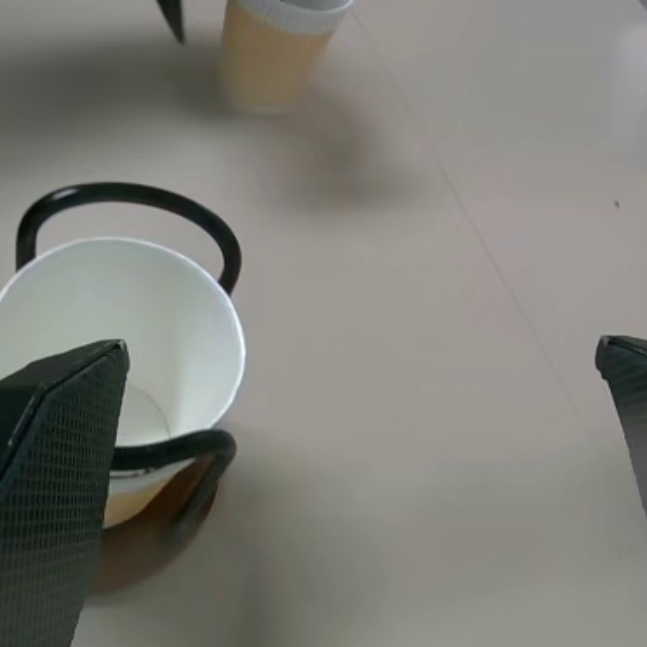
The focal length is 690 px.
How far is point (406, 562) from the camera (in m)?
0.297
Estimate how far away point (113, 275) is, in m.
0.213
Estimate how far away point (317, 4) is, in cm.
39.2
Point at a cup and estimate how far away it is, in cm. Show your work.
Position in the image: (275, 40)
Endpoints: (225, 18), (333, 32)
Size in pixels = √((333 - 225)² + (32 - 18)²) = 109 px
Real size ≈ 6.2 cm
Distance = focal length × real size / size in pixels = 690 × 6.2 / 109 = 39.2 cm
